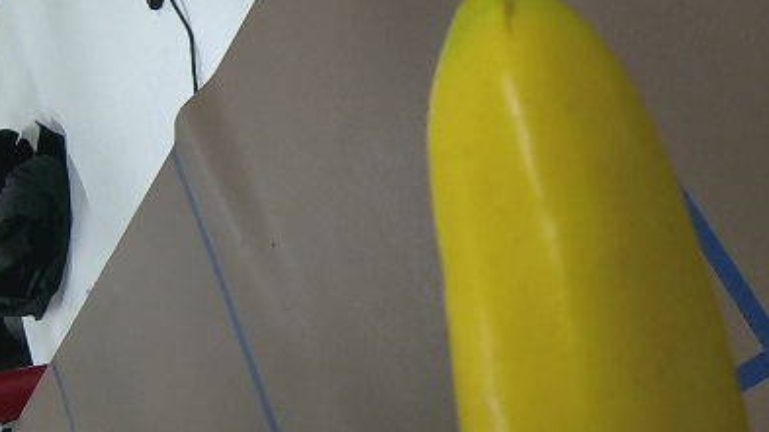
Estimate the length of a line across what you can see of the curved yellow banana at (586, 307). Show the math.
Actual size ≈ 3.8 cm
Opposite edges: (450, 323), (710, 294)
Size in pixels = √((710 − 450)² + (323 − 294)²) = 262 px
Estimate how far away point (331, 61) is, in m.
0.596
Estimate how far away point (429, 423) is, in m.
0.541
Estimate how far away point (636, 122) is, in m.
0.139
